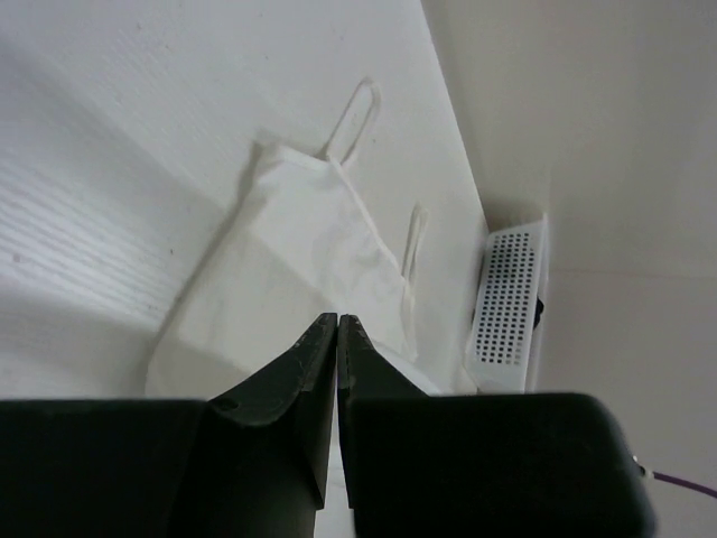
Could you estimate how far the spot at <504, 241> is from the camera, in inches? Digits only. -> 32.0
What's the 3D distance the spot at <355, 133> to the spot at <272, 87>, in inches? Digits only. -> 4.3
Which is closest to the camera between the spot at <630, 123> and the spot at <166, 178>? -> spot at <166, 178>
I want to know how far the spot at <390, 68> is from the camera. [inches] Digits only. -> 16.5
So how far is the spot at <166, 178> from the spot at <390, 68>, in inches? Digits only. -> 11.3
The spot at <715, 350> is how far from the camera, in inches? Digits only. -> 31.1
Determine whether the spot at <272, 87> is located at a distance greater than 20 inches from the camera. -> Nope
